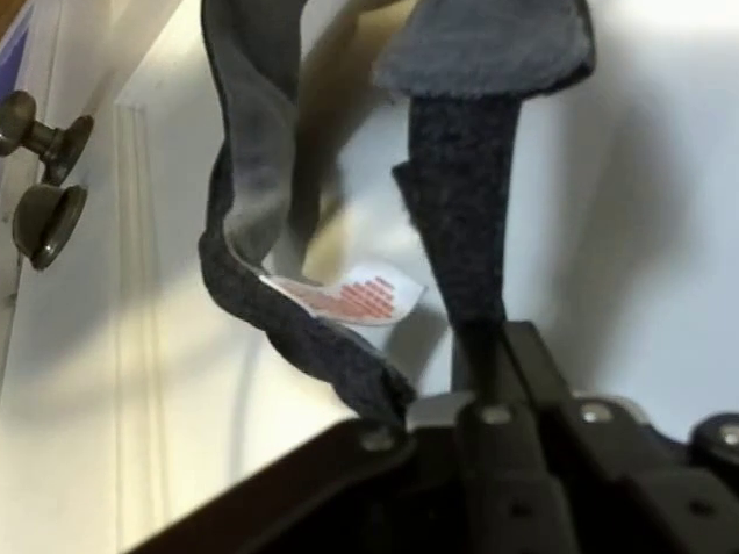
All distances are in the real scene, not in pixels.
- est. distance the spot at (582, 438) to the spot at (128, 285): 356 mm
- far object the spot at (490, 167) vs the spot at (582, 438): The spot at (490, 167)
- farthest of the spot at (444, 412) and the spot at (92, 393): The spot at (92, 393)
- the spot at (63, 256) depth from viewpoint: 550 mm
